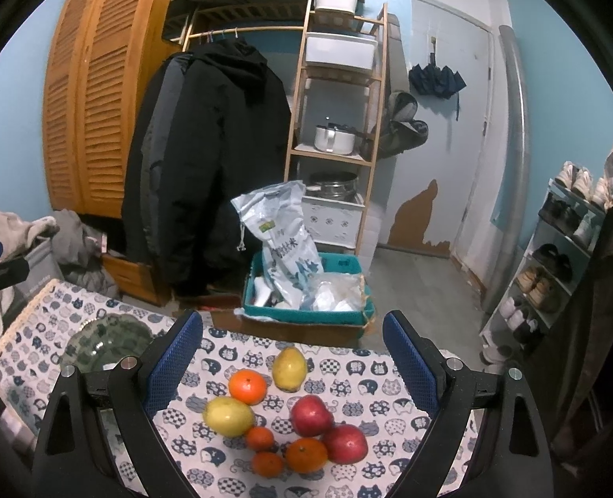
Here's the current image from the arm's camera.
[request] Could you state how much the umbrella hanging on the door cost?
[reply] The price of the umbrella cannot be determined from the photograph.
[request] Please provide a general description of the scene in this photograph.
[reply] The photograph shows an indoor space in which a gripper is positioned above a table covered with a patterned cloth, on which several pieces of fruit are arranged. Behind the table are hanging dark garments, a tall narrow shelving unit and a grey door. A rack holding several pairs of shoes stands on the right side.
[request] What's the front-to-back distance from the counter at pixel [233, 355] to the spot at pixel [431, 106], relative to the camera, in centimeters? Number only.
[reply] 81.8
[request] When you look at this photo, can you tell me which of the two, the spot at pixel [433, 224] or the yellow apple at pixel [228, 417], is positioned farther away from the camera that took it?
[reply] spot at pixel [433, 224]
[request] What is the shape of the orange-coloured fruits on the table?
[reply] The orange-coloured fruits are round.
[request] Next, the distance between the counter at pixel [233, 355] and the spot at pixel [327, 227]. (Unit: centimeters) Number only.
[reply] 54.3
